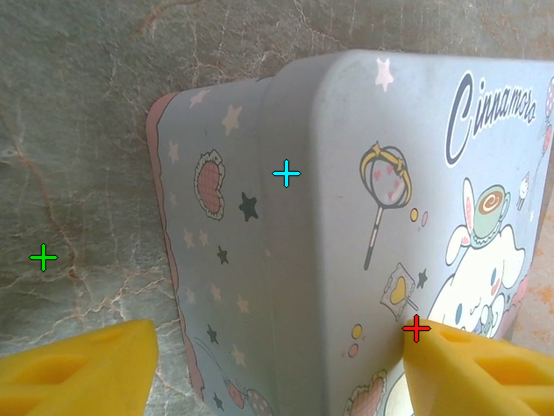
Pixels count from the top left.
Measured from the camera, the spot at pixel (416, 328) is 0.085 meters away.
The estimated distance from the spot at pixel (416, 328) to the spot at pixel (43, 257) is 0.103 meters.
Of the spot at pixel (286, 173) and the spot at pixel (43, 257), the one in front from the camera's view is the spot at pixel (286, 173).
